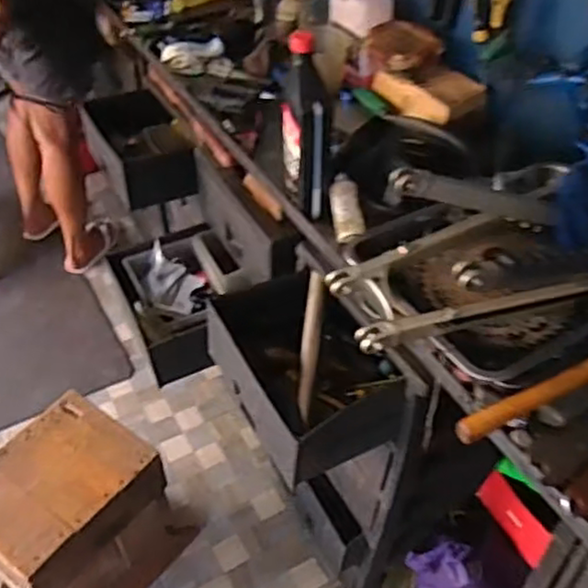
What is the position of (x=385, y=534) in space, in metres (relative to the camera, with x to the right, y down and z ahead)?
(0.166, 0.436, 1.210)

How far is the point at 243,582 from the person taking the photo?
1.470 meters

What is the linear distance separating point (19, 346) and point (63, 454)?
80.0cm

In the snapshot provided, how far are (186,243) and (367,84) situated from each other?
495mm

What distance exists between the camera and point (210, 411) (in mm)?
1824

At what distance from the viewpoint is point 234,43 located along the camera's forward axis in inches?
57.68

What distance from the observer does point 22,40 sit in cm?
159.7

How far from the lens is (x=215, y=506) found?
1618mm

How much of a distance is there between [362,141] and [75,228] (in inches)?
48.24

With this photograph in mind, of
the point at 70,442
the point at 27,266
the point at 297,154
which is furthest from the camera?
the point at 27,266

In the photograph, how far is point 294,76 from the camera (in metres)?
0.932

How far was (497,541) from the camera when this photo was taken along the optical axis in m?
1.259

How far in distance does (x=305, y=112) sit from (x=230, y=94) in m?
0.367

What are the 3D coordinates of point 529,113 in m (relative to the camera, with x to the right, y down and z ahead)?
(0.385, -0.294, 1.092)

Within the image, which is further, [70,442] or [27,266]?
[27,266]

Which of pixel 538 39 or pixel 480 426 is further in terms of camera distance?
pixel 538 39

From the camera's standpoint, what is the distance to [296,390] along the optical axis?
3.427 feet

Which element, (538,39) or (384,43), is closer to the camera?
(538,39)

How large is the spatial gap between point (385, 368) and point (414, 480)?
183 millimetres

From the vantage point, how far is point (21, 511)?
46.03 inches

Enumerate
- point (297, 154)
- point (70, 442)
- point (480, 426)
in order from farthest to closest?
point (70, 442) → point (297, 154) → point (480, 426)

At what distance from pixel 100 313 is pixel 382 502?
1.208m

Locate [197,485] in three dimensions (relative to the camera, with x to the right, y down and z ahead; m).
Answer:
(-0.236, 0.472, 1.657)
